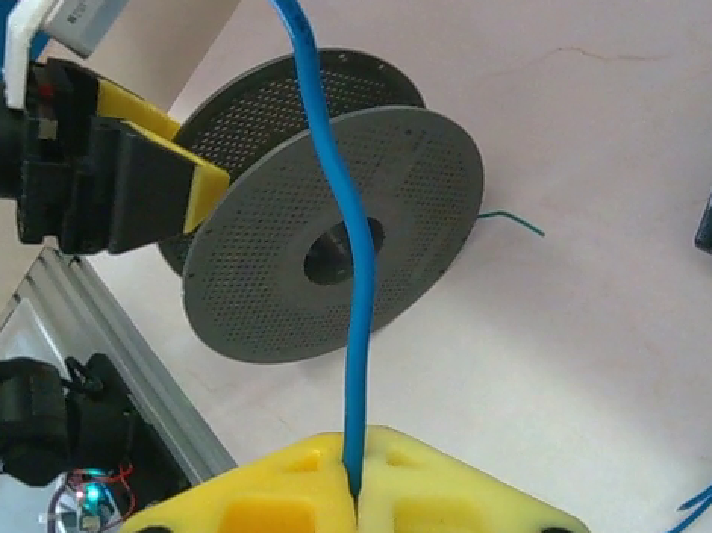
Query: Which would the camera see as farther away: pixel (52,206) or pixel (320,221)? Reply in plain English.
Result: In terms of distance to the camera, between pixel (52,206) and pixel (320,221) the larger belongs to pixel (320,221).
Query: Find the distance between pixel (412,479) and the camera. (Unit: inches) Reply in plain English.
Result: The distance from the camera to pixel (412,479) is 3.0 in.
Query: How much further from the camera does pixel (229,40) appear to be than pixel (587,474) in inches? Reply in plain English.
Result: Relative to pixel (587,474), pixel (229,40) is further back by 12.9 in.
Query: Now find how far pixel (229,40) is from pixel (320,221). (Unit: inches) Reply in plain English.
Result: Straight-line distance, pixel (320,221) to pixel (229,40): 17.3 in.
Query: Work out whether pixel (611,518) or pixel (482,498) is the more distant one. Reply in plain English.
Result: Comparing pixel (611,518) with pixel (482,498), the object at greater depth is pixel (611,518).
